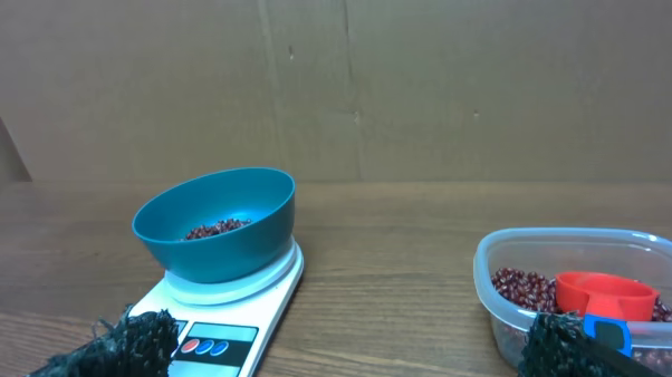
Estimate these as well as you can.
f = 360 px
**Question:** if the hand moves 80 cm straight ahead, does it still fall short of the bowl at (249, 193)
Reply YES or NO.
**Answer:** NO

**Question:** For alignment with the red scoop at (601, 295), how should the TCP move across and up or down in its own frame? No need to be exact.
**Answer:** You'd move 17 cm right and 10 cm down.

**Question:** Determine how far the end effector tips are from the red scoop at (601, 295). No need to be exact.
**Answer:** It's 24 cm.

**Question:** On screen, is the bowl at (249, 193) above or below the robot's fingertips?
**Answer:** The bowl at (249, 193) appears above the robot's fingertips in the photo.

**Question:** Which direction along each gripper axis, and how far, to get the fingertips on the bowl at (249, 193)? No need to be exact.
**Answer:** Move 14 cm left, 11 cm down and 35 cm forward.

